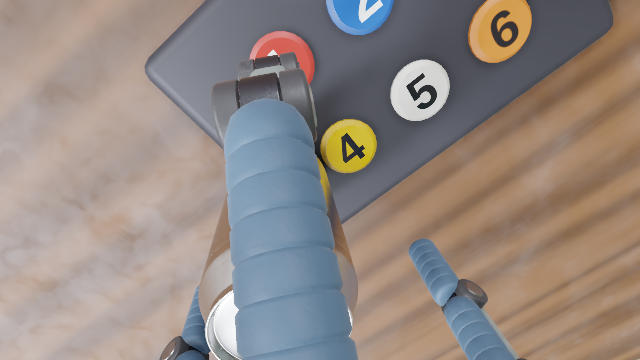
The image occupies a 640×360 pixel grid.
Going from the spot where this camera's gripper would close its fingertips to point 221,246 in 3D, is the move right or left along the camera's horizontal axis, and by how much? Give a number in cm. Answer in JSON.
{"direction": "left", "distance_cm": 3.1}

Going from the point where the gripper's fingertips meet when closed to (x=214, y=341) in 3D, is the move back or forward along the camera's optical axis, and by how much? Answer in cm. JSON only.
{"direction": "back", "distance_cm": 5.1}

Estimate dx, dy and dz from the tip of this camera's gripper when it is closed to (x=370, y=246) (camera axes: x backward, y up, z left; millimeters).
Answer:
(-112, -38, -52)

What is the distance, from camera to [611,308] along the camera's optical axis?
364 mm

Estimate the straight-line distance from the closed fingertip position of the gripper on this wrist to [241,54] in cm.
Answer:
10.6

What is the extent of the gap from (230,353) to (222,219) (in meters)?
0.056

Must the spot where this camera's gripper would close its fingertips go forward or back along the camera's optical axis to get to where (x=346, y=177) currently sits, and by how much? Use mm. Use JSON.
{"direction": "forward", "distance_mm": 69}

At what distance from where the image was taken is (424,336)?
13.78 inches

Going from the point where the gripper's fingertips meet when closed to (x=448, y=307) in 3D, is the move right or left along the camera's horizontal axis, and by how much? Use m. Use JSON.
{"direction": "right", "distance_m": 0.066}

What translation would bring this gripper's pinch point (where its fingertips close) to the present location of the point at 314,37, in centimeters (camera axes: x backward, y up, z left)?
(-2.3, 10.6, -0.4)

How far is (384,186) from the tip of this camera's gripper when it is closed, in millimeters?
96

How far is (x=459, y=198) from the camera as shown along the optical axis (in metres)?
0.274

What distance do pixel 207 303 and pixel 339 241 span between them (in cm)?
5.6

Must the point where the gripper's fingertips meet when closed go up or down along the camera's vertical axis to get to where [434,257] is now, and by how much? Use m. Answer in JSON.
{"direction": "down", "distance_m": 0.021}

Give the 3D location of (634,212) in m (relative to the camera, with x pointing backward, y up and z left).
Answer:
(-0.303, -0.030, -0.291)

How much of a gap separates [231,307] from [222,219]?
1.81 inches

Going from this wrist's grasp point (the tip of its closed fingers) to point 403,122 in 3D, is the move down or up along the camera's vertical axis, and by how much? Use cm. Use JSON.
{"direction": "up", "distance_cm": 6.0}

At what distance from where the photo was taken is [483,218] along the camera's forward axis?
0.287m

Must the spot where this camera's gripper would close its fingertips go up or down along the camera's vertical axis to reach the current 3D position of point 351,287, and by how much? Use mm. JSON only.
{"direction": "down", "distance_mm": 22}

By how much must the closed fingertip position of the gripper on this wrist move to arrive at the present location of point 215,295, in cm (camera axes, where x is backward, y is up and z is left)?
(5.8, -2.1, 3.0)
